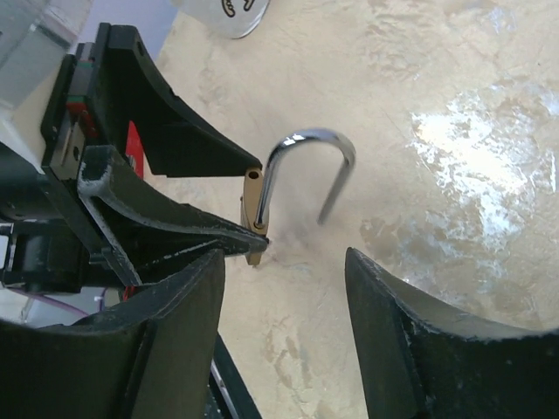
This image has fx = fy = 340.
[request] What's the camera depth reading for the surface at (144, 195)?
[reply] 149 millimeters
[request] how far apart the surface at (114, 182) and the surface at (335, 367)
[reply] 205 millimeters
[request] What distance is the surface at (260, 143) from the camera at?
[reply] 356 millimeters
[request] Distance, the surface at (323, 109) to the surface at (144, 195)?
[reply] 203 millimeters
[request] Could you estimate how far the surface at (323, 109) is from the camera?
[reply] 307 millimeters
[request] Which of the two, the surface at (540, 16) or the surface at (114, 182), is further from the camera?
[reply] the surface at (540, 16)
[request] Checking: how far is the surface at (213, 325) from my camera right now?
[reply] 125 millimeters
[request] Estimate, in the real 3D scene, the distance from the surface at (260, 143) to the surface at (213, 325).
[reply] 257 millimeters
